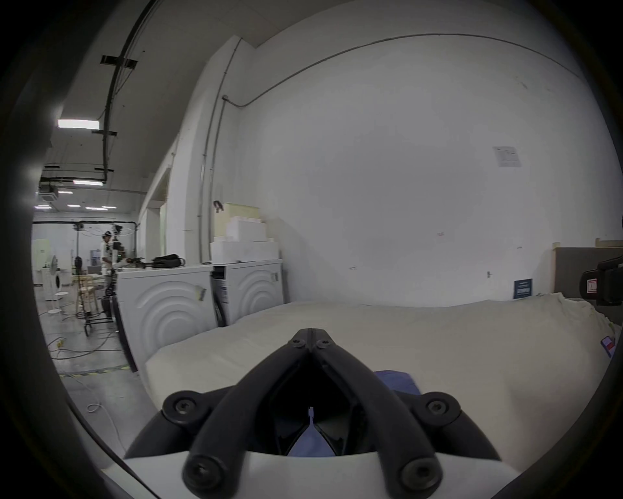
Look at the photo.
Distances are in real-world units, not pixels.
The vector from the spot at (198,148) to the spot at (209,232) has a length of 1.02 metres.
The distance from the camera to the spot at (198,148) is 1.66 metres.
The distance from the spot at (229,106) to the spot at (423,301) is 3.24 metres.
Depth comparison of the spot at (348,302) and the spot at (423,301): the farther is the spot at (348,302).
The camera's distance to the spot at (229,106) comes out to 1.96 metres.
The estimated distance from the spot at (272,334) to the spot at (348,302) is 0.73 metres.
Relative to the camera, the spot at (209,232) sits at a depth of 1.81 metres.
